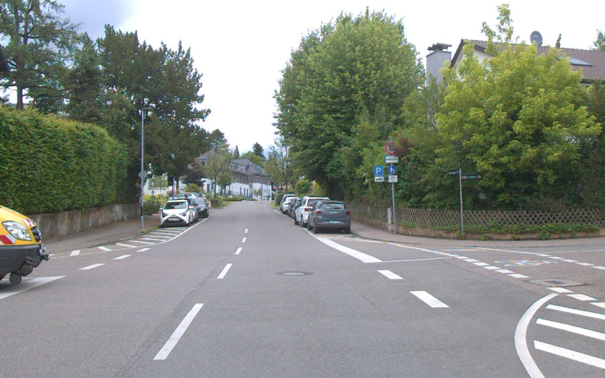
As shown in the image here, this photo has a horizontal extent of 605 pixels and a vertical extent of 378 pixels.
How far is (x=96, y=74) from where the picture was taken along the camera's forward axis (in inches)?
1416

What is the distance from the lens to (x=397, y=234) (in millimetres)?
28104

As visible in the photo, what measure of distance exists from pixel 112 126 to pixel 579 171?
24564mm

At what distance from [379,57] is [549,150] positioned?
79.8 ft

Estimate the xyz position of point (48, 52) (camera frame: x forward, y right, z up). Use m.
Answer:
(44.39, -17.74, 9.08)

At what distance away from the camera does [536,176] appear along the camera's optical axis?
2566 centimetres

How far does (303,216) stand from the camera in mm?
34625

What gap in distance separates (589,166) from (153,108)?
2800 centimetres

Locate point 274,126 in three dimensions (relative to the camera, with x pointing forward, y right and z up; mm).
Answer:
(50670, -2270, 4759)

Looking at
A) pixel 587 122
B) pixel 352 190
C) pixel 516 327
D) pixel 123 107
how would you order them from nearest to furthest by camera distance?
1. pixel 516 327
2. pixel 587 122
3. pixel 123 107
4. pixel 352 190

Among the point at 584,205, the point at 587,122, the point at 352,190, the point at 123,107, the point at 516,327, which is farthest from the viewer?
the point at 352,190

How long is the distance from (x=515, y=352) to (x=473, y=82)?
68.9ft

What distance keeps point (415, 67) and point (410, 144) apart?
17090 millimetres

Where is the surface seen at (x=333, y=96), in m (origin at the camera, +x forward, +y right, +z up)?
(45.09, 2.18, 6.28)

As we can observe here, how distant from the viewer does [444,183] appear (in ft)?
87.7

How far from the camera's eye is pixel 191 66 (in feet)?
149

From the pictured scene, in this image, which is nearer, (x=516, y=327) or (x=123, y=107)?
(x=516, y=327)

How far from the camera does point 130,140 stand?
1564 inches

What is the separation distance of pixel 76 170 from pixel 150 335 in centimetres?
2223

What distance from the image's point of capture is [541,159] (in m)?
23.3

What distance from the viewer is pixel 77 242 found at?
2468cm

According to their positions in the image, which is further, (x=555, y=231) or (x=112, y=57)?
(x=112, y=57)

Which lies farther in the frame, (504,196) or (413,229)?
(413,229)
